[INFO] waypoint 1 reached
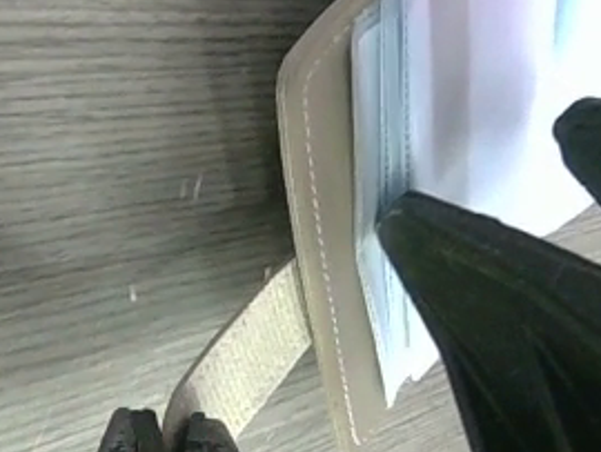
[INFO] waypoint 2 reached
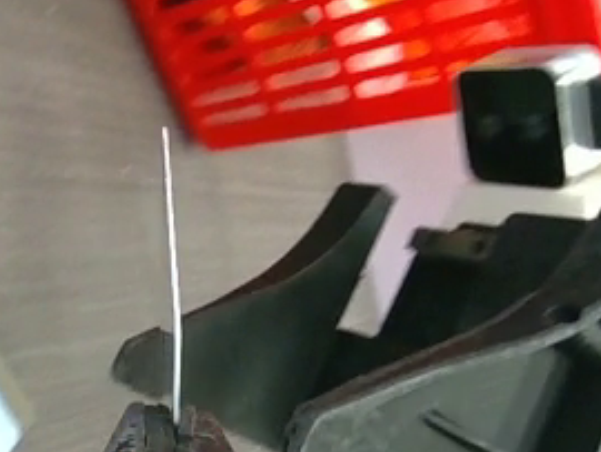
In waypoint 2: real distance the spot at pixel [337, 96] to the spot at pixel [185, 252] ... 123 mm
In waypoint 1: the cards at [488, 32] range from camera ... 177 mm
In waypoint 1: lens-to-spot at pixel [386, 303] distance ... 182 mm
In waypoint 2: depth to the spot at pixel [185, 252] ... 515 mm
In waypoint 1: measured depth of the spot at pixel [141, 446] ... 122 mm
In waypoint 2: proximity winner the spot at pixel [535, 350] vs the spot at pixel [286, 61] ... the spot at pixel [535, 350]
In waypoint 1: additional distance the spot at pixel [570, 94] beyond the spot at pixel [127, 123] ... 73 mm
